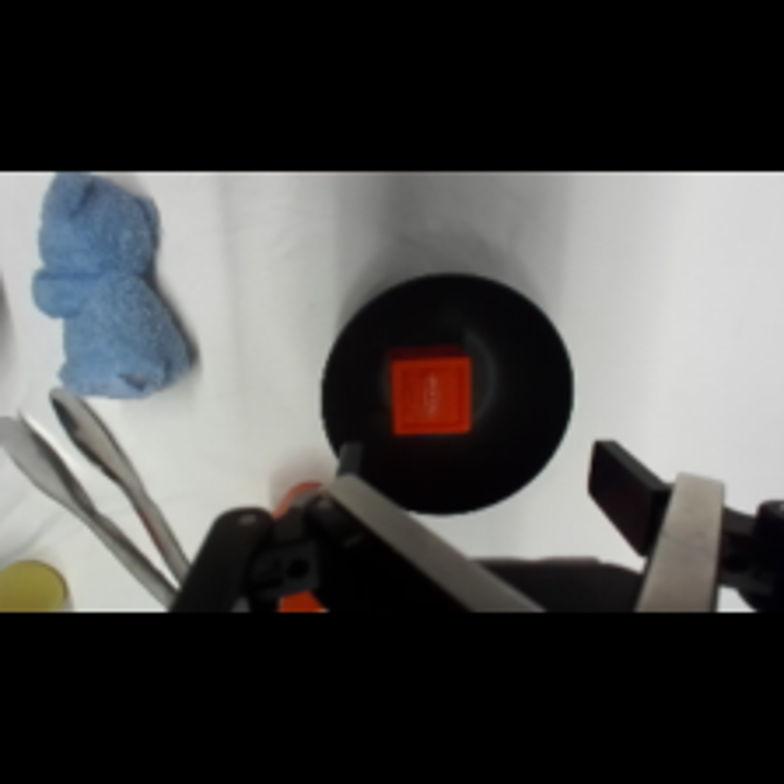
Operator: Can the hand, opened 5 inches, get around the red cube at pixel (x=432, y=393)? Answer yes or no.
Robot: Yes.
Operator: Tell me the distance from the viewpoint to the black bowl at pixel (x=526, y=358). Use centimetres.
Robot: Maybe 31.9 centimetres.
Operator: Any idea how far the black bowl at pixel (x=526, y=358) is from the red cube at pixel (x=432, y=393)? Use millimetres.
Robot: Looks like 79 millimetres.
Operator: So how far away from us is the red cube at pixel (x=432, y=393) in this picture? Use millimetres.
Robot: Maybe 302 millimetres.
